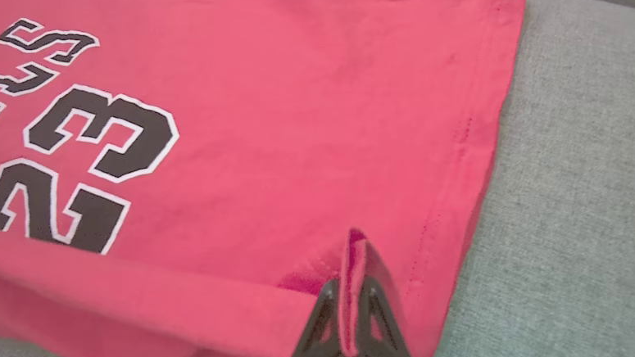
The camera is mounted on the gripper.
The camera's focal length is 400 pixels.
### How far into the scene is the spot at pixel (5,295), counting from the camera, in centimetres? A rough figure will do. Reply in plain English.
The distance between the lens and the spot at pixel (5,295) is 16 centimetres.

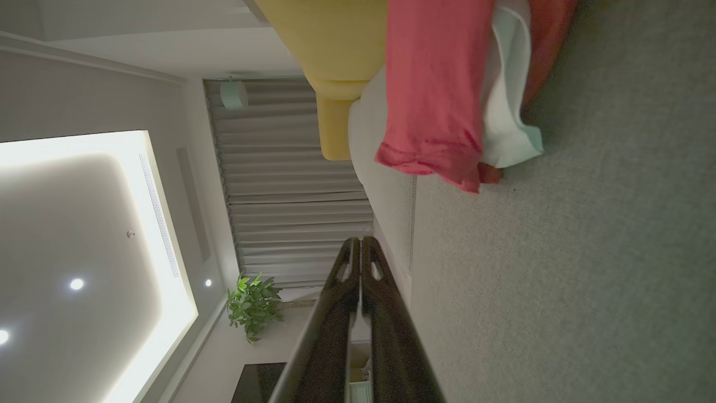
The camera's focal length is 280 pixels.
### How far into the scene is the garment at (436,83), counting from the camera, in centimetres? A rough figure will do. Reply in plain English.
The distance between the lens and the garment at (436,83) is 15 centimetres.

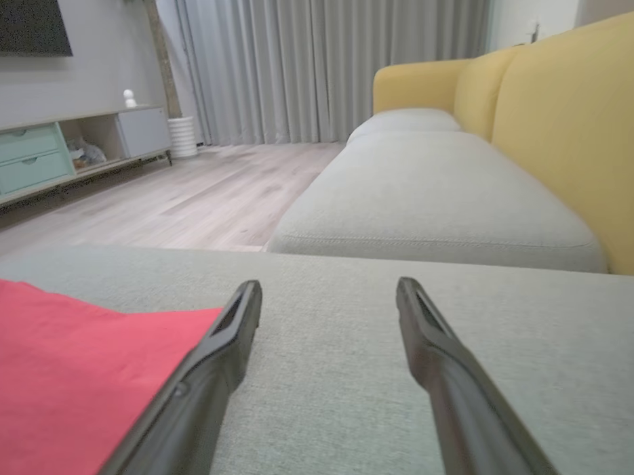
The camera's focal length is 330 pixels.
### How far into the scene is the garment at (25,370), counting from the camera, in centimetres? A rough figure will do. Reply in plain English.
The distance between the lens and the garment at (25,370) is 19 centimetres.

